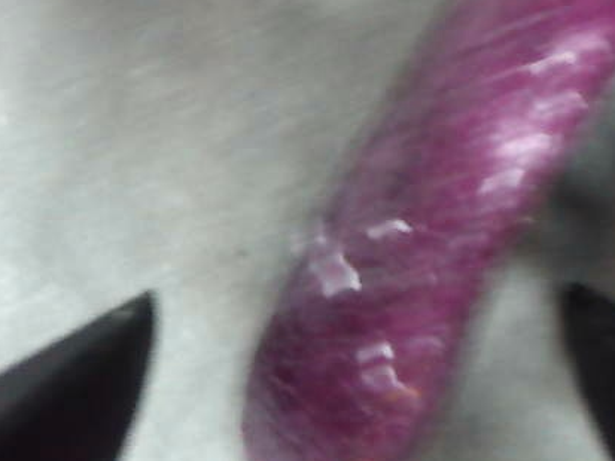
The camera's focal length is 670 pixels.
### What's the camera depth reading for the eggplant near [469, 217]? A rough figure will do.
It's 4 inches away.

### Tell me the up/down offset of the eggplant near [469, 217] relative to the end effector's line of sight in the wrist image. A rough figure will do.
Go 1 inch up.

